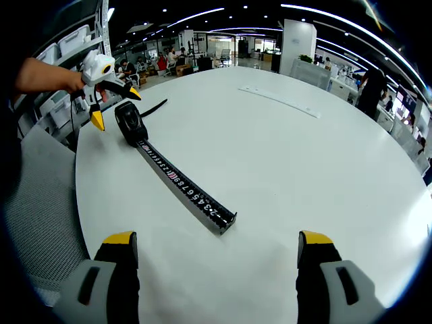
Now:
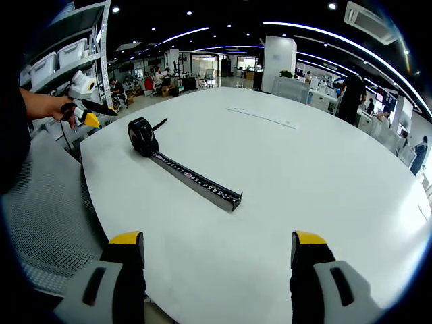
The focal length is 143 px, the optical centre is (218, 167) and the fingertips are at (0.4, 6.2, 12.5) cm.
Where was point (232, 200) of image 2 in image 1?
[222, 220]
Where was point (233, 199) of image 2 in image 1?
[224, 219]
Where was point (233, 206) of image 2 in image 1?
[223, 229]
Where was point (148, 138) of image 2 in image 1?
[133, 125]
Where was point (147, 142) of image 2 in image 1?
[133, 129]
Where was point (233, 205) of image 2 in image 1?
[225, 227]
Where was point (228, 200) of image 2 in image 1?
[217, 220]
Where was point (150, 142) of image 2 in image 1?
[136, 130]
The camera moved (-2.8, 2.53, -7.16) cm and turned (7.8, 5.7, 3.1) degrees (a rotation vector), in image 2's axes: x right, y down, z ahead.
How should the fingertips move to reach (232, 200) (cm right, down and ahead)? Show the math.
Same point in image 1: (222, 220)
Lens distortion: small
Without the rotation = (222, 220) rotated by (-7.8, -5.7, -3.1) degrees = (211, 244)
Shift in y = 244 - 200 = 44 px
Pixels from centre = 244 - 167 = 77 px
Depth = (focal length × move down - pixels from centre × move ahead) / shift = (143 × 2.53 - 77 × (-7.16)) / 44 = (361.79 - (-551.32)) / 44 = 913.11 / 44 = 20.8 cm
Right of the camera ≈ 2.1 cm
Down from the camera ≈ 5.0 cm
Offset = (right, down, depth) - fingertips = (2.1, 5.0, 20.8) - (0.4, 6.2, 12.5) = (1.7, -1.2, 8.3) cm
Between the fingers? no
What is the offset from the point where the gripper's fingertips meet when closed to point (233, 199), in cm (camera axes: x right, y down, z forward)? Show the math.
Same point in image 1: (224, 219)
Lens distortion: small
Without the rotation = (224, 219) rotated by (-7.8, -5.7, -3.1) degrees = (213, 242)
Shift in y = 242 - 199 = 43 px
Pixels from centre = 242 - 167 = 75 px
Depth = (focal length × move down - pixels from centre × move ahead) / shift = (143 × 2.53 - 75 × (-7.16)) / 43 = (361.79 - (-537)) / 43 = 898.79 / 43 = 20.9 cm
Right of the camera = (x - centre x) × depth / focal length = (233 - 218) × 20.9 / 143 = 2.2 cm
Down from the camera = (y - centre y) × depth / focal length = (199 - 167) × 20.9 / 143 = 4.7 cm
Offset = (right, down, depth) - fingertips = (2.2, 4.7, 20.9) - (0.4, 6.2, 12.5) = (1.8, -1.5, 8.4) cm
Between the fingers? no
